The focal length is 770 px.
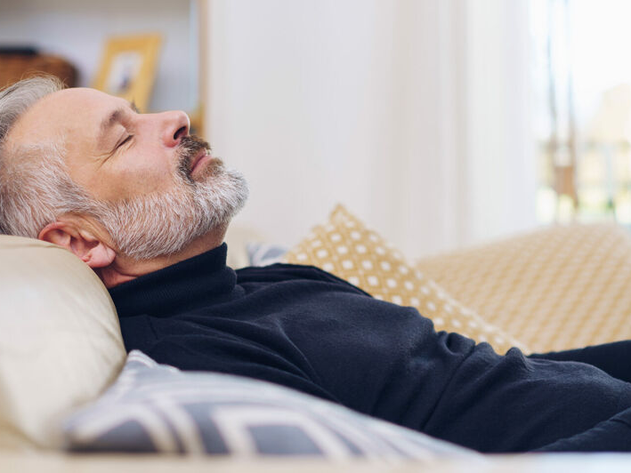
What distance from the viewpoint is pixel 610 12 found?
3.14 m

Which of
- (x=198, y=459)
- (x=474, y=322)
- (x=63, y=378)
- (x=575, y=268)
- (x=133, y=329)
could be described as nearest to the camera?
(x=198, y=459)

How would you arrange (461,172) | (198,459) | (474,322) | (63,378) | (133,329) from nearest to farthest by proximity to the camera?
(198,459) → (63,378) → (133,329) → (474,322) → (461,172)

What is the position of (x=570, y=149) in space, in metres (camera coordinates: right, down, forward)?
(1.03, -0.35, 3.12)

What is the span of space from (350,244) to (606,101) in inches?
85.7

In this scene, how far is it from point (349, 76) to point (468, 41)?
47 centimetres

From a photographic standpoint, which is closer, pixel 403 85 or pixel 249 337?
pixel 249 337

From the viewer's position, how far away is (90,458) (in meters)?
0.40

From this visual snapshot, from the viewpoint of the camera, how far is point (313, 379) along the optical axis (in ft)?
2.89

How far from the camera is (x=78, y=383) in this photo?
0.58m

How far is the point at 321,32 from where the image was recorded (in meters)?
3.00

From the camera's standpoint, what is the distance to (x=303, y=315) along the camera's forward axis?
3.26 ft

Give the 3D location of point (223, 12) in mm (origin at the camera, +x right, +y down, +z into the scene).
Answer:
(-355, -871, 2969)

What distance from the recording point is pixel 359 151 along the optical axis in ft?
9.83

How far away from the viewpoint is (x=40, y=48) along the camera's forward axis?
3109 millimetres

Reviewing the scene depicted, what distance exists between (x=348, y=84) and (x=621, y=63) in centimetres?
113

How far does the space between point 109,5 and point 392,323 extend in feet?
8.34

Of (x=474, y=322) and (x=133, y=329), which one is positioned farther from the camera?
(x=474, y=322)

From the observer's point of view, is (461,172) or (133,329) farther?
(461,172)

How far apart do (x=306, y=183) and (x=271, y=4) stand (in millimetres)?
712

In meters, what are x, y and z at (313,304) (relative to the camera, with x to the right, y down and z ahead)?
(0.00, 0.09, 1.04)

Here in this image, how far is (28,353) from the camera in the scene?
54 cm

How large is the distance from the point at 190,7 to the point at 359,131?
0.89m
